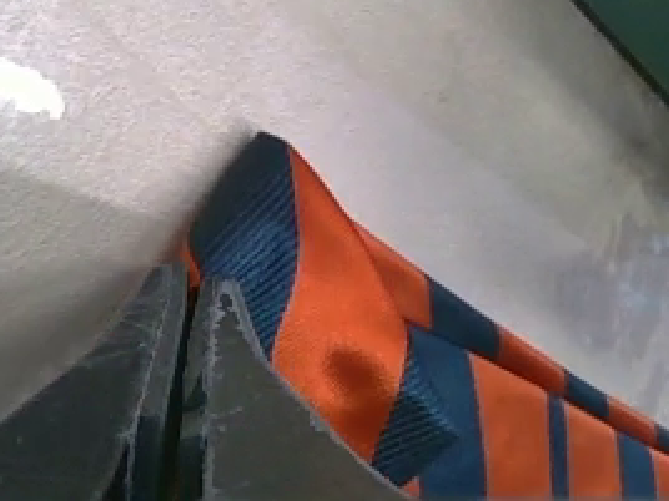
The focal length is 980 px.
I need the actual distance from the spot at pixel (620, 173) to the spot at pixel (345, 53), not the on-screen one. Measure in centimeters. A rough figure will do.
about 12 centimeters
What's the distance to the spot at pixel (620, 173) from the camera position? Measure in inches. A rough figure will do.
about 11 inches
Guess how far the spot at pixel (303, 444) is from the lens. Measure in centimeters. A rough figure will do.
about 9 centimeters
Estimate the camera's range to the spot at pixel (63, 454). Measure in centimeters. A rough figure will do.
about 8 centimeters
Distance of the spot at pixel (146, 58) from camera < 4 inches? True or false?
false
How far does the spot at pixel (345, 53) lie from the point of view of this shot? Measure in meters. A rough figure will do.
about 0.18 meters
